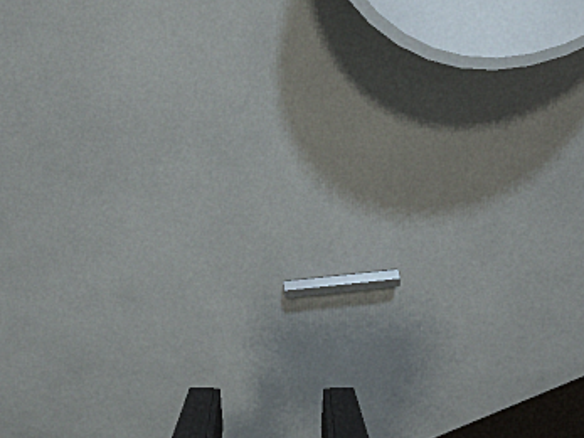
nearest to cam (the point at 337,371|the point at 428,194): the point at 428,194
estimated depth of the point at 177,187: 0.173 metres
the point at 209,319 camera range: 0.205 metres
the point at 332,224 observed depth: 0.183 metres
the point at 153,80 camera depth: 0.153 metres
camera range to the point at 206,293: 0.198 metres
